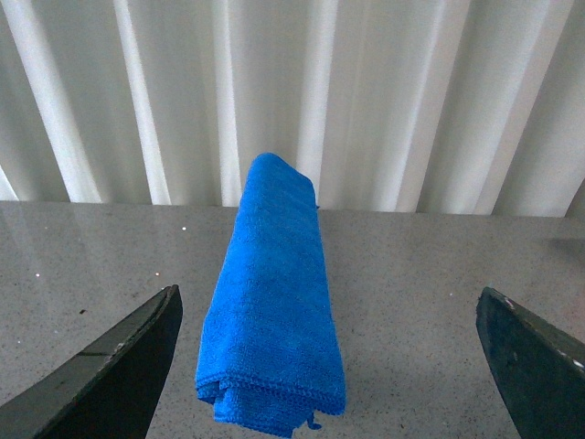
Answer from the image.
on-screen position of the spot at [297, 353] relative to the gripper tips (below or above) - below
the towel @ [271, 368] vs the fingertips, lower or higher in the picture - lower
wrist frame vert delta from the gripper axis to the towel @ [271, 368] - down 13.3 cm
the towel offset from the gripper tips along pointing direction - 8.4 cm
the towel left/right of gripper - left
